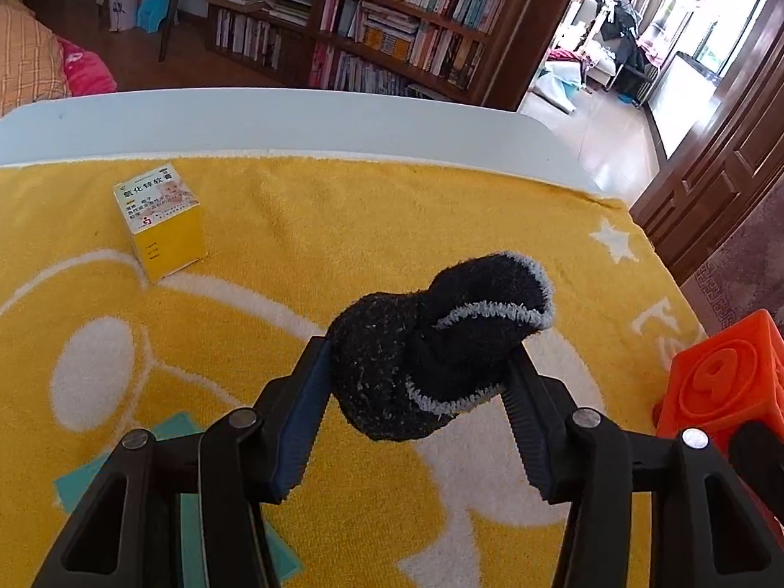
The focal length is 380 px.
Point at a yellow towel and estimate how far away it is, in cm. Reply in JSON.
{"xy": [348, 231], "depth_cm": 27.0}
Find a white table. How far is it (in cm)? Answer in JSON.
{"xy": [286, 120], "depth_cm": 36.1}
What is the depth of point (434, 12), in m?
1.281
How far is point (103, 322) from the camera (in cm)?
16.5
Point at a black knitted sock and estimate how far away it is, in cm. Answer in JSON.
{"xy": [435, 355], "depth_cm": 10.6}
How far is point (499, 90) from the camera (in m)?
1.514
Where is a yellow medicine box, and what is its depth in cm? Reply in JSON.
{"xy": [162, 225], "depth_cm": 17.7}
